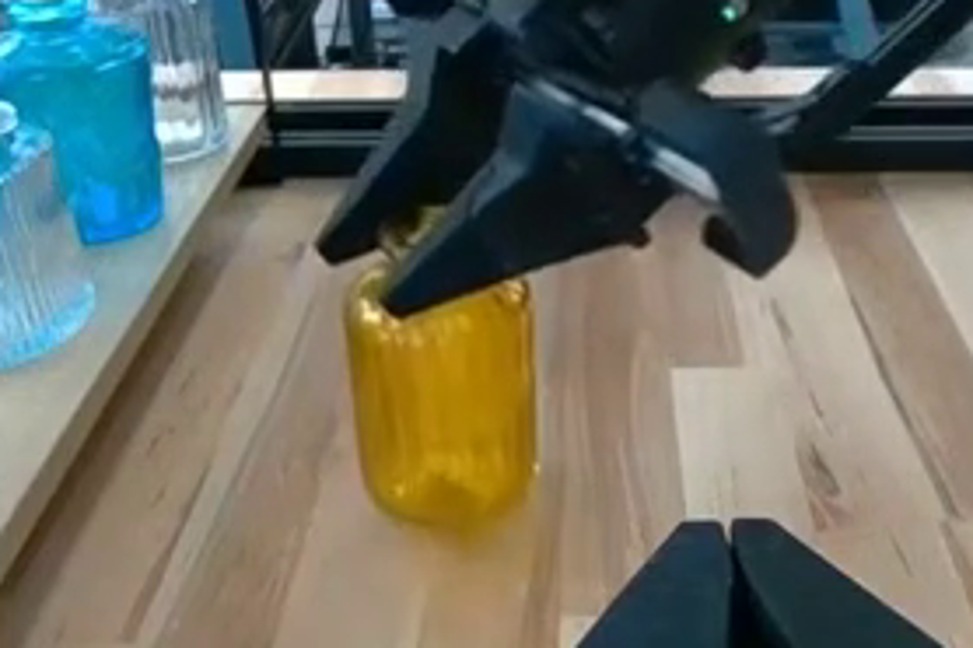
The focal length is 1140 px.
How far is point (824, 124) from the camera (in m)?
0.649
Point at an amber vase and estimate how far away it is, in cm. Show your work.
Location: (442, 394)
Endpoints: (353, 378), (534, 368)
Size in the image = sqrt((534 - 353)^2 + (378 - 368)^2) = 181 px
True size ≈ 6.0 cm
Distance = focal length * true size / size in the image = 1140 * 6.0 / 181 = 37.8 cm
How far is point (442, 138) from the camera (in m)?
0.366
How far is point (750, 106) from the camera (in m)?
0.664
